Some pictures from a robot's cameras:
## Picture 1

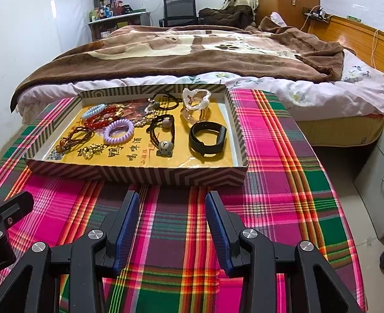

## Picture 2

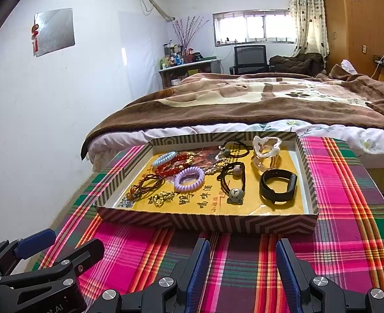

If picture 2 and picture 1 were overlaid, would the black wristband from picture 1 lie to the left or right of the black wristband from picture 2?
Left
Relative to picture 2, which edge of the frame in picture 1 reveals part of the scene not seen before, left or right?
Right
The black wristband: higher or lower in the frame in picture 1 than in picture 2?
Higher
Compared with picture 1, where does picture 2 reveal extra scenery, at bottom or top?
Top
